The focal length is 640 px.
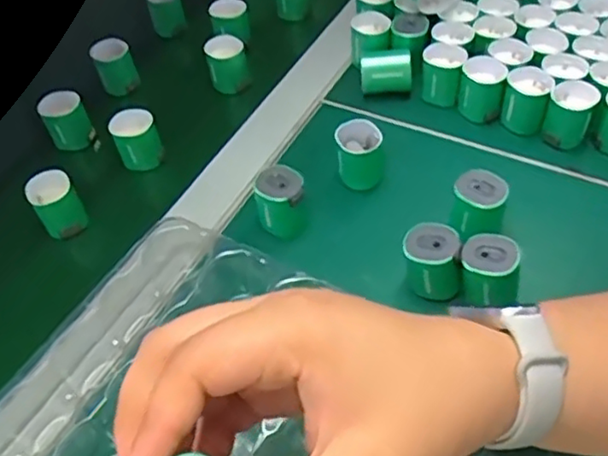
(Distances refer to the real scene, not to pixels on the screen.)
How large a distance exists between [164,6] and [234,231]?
10.23 inches

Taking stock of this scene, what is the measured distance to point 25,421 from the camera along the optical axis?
30.9cm

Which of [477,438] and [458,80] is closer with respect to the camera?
[477,438]

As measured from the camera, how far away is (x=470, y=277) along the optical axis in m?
0.34

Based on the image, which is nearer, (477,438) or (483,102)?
(477,438)

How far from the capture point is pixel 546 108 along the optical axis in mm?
421

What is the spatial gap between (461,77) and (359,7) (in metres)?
0.12

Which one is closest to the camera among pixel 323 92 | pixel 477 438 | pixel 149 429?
pixel 149 429

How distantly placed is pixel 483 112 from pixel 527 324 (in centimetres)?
25.1

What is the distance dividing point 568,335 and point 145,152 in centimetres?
31.4

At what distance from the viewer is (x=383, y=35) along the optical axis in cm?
48.1

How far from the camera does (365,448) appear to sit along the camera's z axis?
0.666 feet

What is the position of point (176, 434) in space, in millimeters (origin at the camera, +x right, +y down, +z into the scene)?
(-39, 63, 196)

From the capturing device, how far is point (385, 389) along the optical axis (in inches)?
7.96

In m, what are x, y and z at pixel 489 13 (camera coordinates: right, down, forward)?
(0.140, -0.162, 0.482)

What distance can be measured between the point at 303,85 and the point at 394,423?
324 mm

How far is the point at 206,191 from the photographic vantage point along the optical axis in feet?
1.46

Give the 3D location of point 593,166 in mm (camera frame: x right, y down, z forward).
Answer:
(193, -41, 427)

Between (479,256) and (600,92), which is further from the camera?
(600,92)

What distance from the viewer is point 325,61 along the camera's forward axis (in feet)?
1.62

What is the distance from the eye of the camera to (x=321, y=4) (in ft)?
2.09

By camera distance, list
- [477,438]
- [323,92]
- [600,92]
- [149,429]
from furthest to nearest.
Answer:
[323,92], [600,92], [477,438], [149,429]
